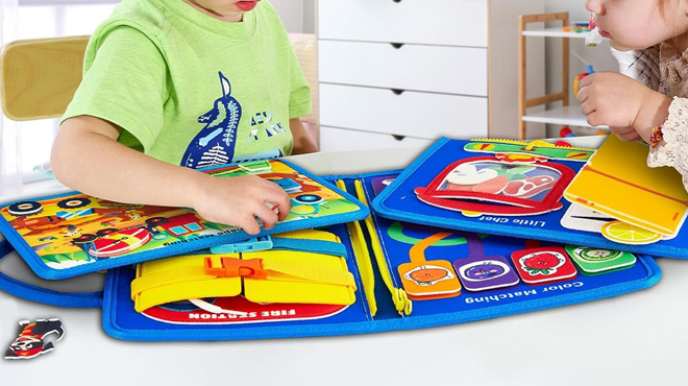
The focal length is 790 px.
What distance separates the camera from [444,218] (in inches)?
23.1

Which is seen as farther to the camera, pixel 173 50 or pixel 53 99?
pixel 53 99

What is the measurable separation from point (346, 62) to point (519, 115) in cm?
67

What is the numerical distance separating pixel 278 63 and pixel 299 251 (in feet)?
1.80

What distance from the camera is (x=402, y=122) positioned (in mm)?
2697

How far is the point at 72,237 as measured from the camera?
55 centimetres

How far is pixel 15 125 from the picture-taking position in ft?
8.39

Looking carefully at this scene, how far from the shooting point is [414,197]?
64 cm

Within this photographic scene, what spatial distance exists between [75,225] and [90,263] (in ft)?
0.27

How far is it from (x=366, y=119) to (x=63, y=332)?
237 centimetres

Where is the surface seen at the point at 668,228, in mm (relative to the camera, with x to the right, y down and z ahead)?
(220, 24, 538)

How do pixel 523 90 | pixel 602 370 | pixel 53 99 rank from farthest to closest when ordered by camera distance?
pixel 523 90 → pixel 53 99 → pixel 602 370

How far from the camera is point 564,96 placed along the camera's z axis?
2.63m

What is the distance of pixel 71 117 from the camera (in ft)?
2.16

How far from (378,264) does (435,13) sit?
6.85ft

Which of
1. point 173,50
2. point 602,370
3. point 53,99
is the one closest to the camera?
point 602,370

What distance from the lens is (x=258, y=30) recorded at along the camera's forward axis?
3.16ft

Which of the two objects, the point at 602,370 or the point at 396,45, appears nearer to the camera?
the point at 602,370

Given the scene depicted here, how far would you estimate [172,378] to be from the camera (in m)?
0.40

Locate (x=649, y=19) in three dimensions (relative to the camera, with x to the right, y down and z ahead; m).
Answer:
(0.24, -0.13, 0.62)

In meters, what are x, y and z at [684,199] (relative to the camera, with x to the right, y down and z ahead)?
(0.25, 0.00, 0.58)

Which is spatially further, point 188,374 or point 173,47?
point 173,47

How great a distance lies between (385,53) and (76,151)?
213cm
